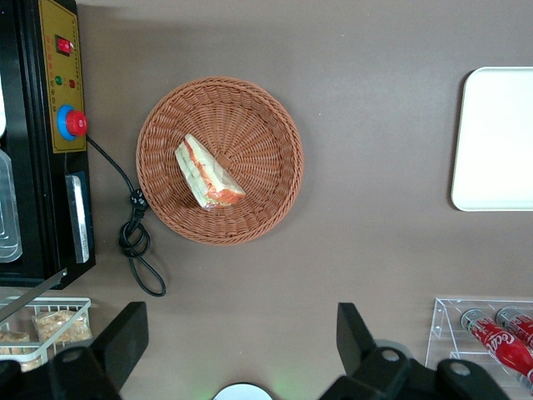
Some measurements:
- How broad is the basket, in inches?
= 11.5
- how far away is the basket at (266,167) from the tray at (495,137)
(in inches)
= 17.1
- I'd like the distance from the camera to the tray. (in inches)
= 23.8
